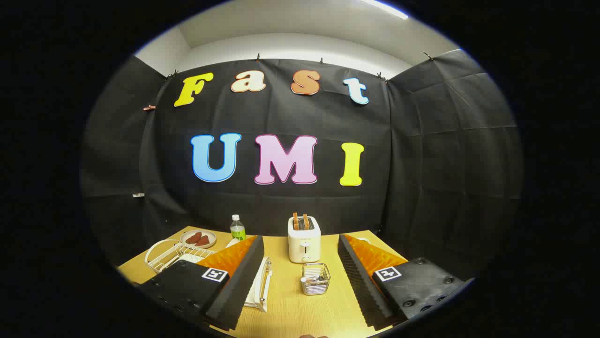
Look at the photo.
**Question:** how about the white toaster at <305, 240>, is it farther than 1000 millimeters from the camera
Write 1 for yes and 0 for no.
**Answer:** 0

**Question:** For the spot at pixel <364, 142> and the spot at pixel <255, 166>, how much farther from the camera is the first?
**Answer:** It's 143 millimeters farther away.

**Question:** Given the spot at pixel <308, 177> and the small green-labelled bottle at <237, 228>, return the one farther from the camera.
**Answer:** The spot at pixel <308, 177>, by depth.

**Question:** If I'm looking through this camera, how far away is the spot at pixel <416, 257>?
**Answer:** Around 654 millimeters.

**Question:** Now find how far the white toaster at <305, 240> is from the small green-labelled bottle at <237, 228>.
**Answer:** Best guess: 265 millimeters.

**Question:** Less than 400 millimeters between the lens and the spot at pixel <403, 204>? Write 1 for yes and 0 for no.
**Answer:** 0

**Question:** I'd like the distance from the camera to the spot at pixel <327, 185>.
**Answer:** I'd say 874 millimeters.

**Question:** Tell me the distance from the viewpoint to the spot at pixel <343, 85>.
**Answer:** Roughly 909 millimeters from the viewpoint.

